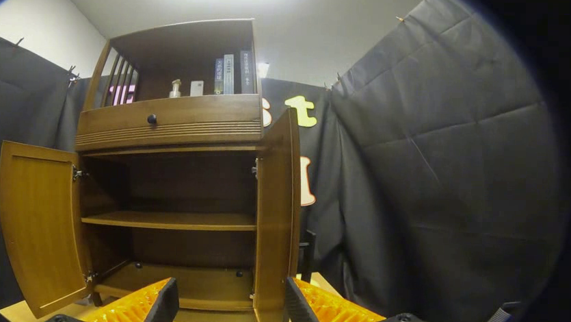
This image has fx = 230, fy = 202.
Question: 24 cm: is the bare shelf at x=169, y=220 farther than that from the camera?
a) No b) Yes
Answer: b

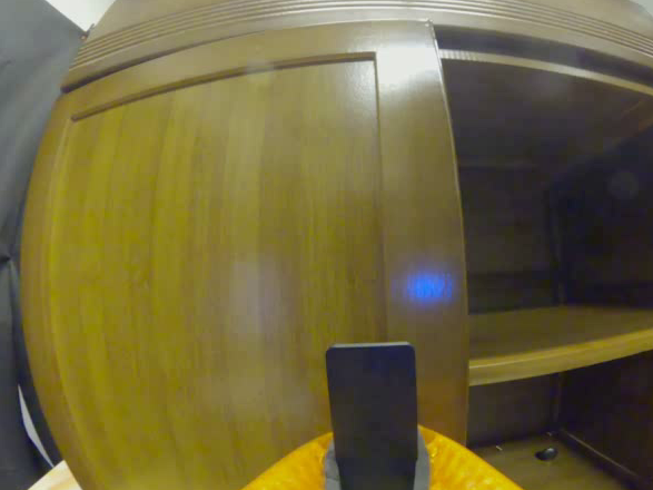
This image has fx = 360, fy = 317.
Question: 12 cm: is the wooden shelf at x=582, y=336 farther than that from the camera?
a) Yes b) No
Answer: a

